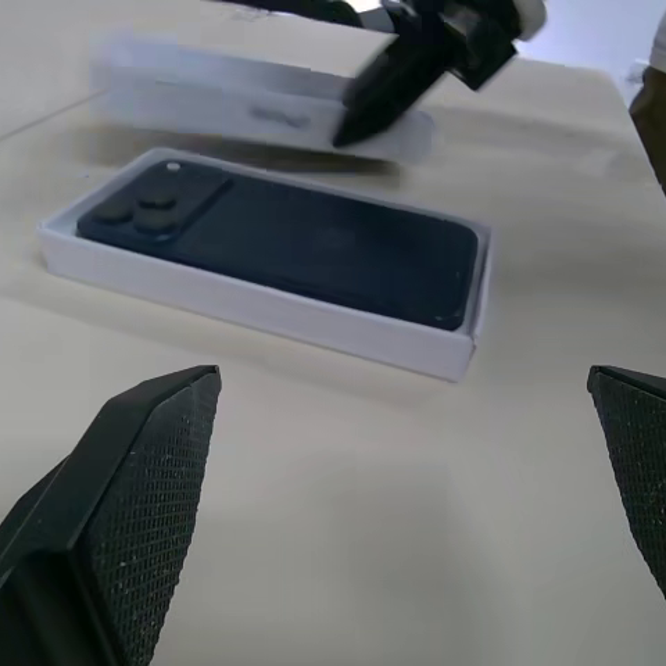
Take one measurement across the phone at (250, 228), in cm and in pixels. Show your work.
Real size ≈ 14.8 cm
Edges: (111, 195), (470, 280)
Apparent size = sqrt((470 - 111)^2 + (280 - 195)^2) = 369 px
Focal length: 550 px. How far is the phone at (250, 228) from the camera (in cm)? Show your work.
Depth = focal length * real size / apparent size = 550 * 14.8 / 369 = 22.1 cm
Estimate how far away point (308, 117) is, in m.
0.285
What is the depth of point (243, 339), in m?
0.202
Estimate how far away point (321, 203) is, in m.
0.243
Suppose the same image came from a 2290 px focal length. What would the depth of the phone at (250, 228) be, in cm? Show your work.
Depth = focal length * real size / apparent size = 2290 * 14.8 / 369 = 91.8 cm
